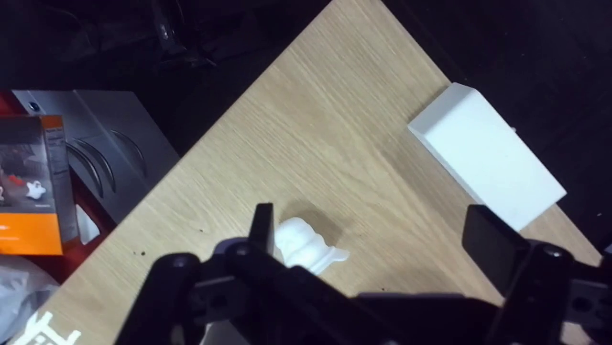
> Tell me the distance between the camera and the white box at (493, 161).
40.3 cm
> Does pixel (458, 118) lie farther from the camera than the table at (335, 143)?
no
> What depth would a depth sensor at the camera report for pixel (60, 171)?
64.8 cm
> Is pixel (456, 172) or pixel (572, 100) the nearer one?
pixel (456, 172)
